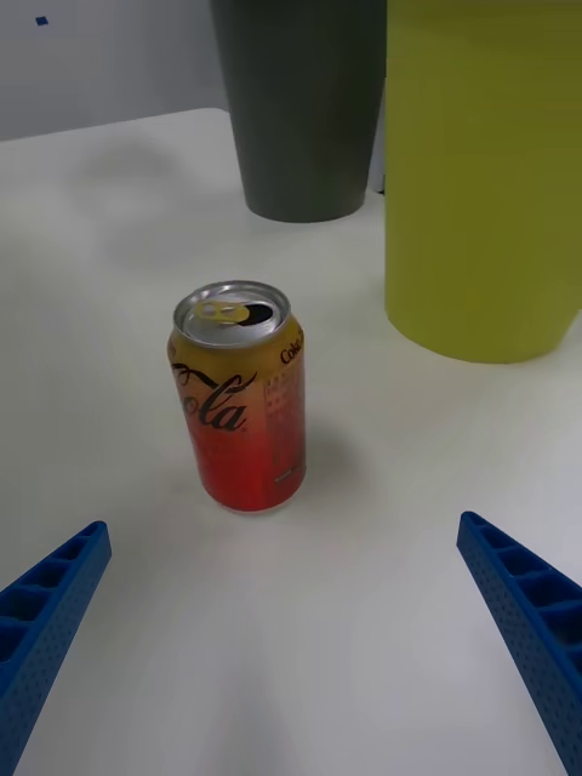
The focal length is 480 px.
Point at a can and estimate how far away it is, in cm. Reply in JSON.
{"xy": [241, 412], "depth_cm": 22.5}
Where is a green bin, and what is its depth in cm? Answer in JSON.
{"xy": [484, 182], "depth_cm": 28.9}
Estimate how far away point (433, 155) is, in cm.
30.5
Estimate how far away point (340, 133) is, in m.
0.521
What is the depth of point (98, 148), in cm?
87.4
